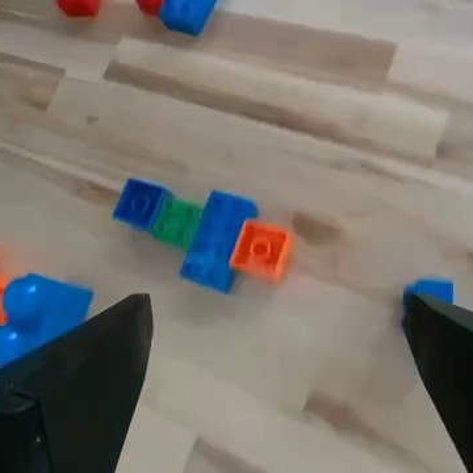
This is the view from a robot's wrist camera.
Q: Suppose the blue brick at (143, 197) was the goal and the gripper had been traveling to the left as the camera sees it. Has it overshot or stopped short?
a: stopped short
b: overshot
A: a
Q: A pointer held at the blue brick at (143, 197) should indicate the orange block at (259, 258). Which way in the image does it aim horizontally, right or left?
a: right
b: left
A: a
